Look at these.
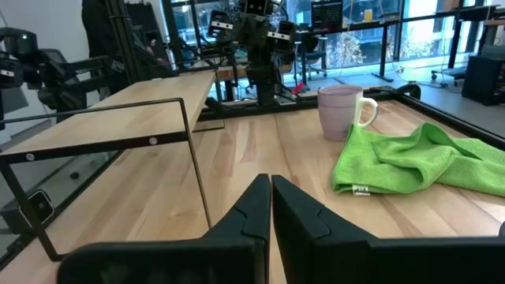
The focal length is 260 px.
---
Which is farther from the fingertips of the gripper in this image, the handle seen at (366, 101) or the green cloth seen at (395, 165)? the handle
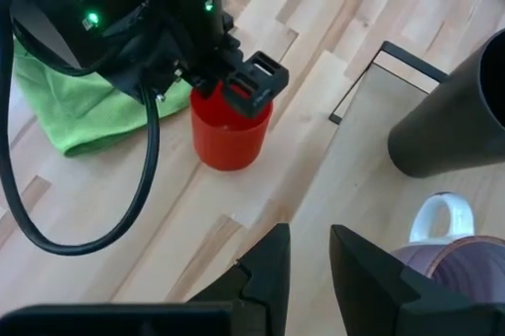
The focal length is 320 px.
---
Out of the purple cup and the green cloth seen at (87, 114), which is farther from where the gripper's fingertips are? the green cloth
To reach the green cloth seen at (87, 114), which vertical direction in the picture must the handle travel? up
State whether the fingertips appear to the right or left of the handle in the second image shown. left
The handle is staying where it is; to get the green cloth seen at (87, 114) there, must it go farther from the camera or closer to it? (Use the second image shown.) closer
